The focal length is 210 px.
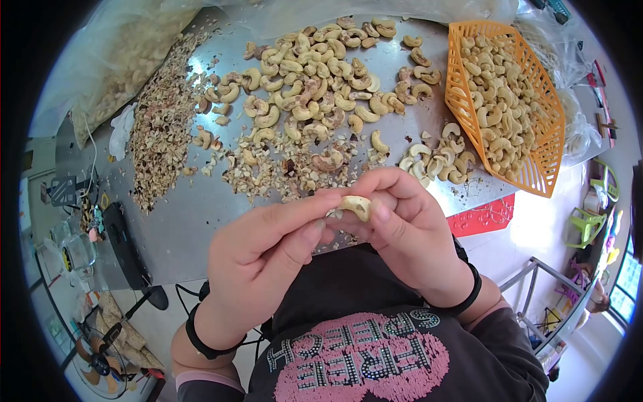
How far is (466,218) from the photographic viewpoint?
45.6 cm

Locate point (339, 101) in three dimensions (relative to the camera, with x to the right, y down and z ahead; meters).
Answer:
(0.006, -0.113, 0.186)

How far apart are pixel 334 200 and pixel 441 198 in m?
0.163

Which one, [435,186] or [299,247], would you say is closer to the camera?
[299,247]

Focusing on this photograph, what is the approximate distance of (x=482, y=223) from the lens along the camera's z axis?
1.526 feet

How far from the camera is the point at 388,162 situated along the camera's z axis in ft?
0.688

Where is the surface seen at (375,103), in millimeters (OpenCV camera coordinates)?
(43, -111, 185)

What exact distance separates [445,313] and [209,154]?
13.05 inches

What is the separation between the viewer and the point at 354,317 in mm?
222

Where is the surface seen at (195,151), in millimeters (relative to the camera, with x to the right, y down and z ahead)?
(-168, -75, 202)

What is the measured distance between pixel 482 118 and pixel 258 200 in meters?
0.267

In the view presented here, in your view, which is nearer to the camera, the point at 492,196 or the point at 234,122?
the point at 234,122

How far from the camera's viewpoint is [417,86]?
0.180 meters

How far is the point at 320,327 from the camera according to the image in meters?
0.211

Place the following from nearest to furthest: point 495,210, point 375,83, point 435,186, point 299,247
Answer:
point 299,247 < point 375,83 < point 435,186 < point 495,210

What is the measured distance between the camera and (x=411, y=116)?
7.85 inches

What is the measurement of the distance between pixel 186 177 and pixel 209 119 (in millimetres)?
78

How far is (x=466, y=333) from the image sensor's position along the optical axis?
0.159 meters

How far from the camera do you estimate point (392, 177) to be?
0.452ft

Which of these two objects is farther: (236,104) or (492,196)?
(492,196)

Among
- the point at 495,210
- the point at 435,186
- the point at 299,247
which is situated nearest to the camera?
the point at 299,247

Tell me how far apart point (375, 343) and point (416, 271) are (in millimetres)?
94

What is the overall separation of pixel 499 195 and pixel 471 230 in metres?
0.294
